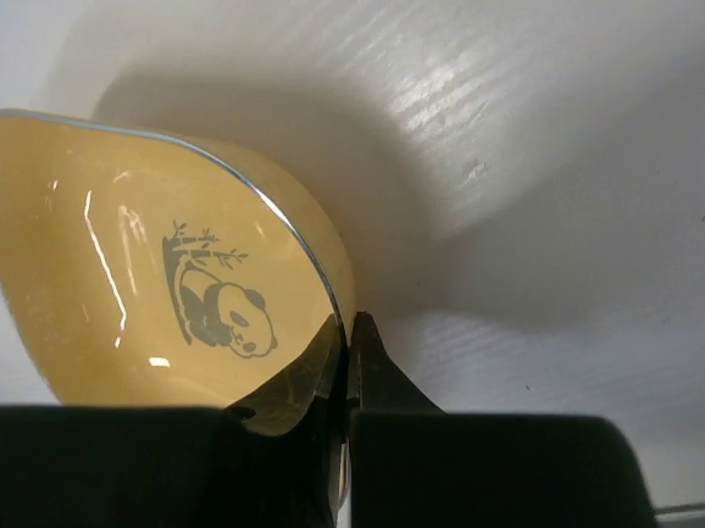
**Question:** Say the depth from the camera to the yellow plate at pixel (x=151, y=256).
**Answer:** 185 mm.

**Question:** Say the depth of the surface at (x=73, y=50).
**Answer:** 164 mm.

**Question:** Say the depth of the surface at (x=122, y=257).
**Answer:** 192 mm.

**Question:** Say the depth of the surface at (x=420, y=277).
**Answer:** 143 mm.

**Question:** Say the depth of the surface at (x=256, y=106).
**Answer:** 143 mm.

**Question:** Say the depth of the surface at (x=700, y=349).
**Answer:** 117 mm.

